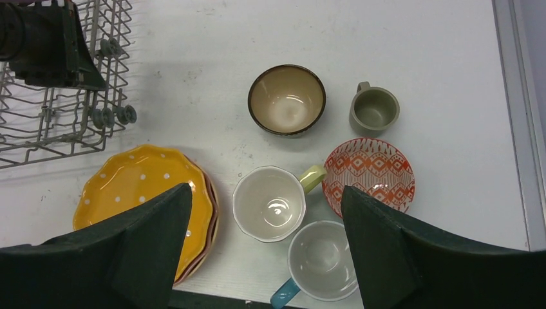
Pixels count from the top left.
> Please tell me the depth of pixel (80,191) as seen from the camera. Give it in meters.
0.459 m
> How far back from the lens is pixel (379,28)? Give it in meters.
0.487 m
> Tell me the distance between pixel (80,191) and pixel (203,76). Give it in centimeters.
28.1 cm
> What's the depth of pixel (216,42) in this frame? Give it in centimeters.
51.5 cm
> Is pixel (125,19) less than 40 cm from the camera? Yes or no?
No
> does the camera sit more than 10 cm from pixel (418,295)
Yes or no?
No
